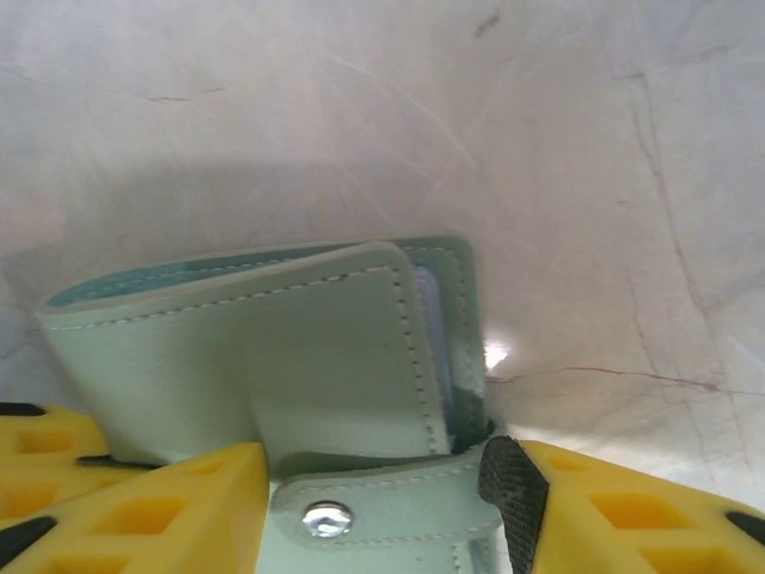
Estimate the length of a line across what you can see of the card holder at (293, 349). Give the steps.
True span ≈ 7.8 cm
Opposite edges: (106, 438), (482, 399)
Span in pixels = sqrt((482 - 106)^2 + (438 - 399)^2) = 378 px
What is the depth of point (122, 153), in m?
0.10
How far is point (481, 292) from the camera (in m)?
0.09
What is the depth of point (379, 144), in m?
0.08
